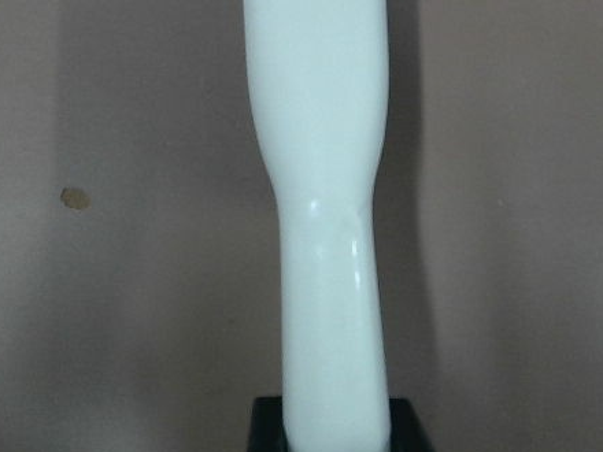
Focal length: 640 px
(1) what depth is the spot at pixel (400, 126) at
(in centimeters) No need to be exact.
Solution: Around 23 centimeters.
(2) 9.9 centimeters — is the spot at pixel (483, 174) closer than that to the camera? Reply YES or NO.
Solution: NO.
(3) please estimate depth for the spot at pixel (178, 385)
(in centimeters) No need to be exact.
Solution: Around 22 centimeters.
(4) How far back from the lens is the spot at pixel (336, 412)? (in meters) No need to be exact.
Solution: Around 0.14 meters.
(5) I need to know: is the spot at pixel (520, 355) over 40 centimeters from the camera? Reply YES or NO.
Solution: NO.
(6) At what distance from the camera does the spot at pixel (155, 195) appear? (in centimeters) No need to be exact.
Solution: Around 23 centimeters.
